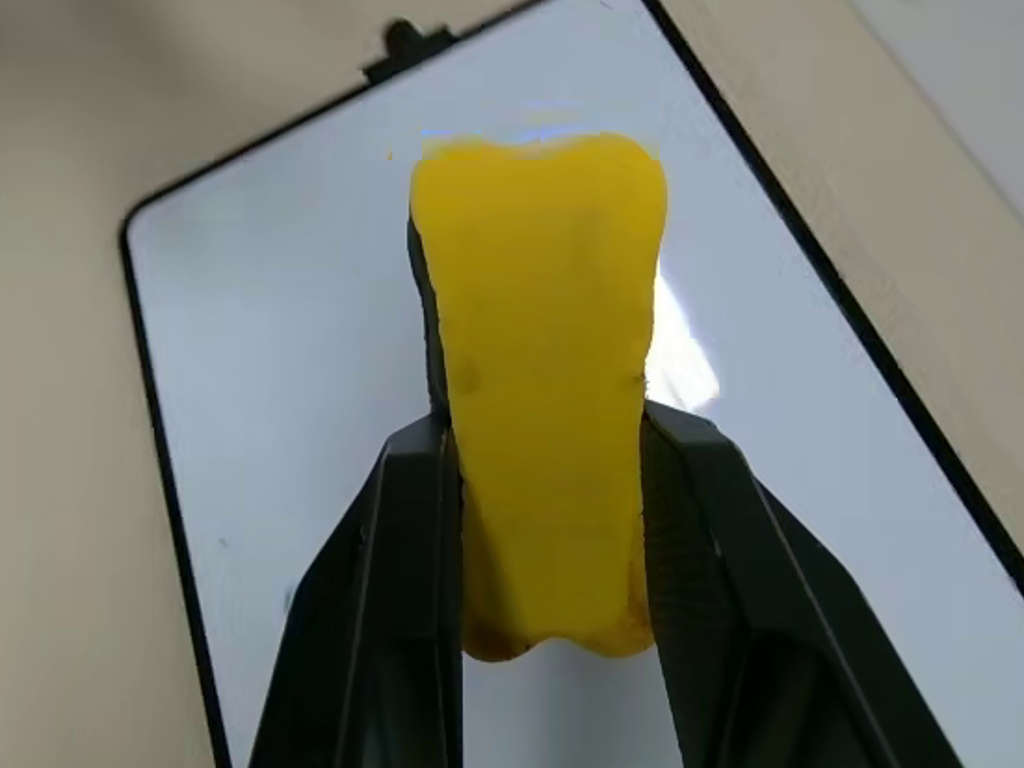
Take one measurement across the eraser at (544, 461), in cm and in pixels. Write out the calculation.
True size ≈ 6.0 cm
Opposite edges: (536, 141), (549, 638)
Apparent size = √((549 − 536)² + (638 − 141)²) = 497 px
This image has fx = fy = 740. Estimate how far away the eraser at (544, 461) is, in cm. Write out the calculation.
Depth = focal length × true size / apparent size = 740 × 6.0 / 497 = 8.9 cm
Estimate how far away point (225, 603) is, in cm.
18.6
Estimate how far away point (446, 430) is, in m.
0.09
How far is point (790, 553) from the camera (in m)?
0.07
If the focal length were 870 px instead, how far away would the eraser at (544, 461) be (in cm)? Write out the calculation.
Depth = focal length × true size / apparent size = 870 × 6.0 / 497 = 10.5 cm
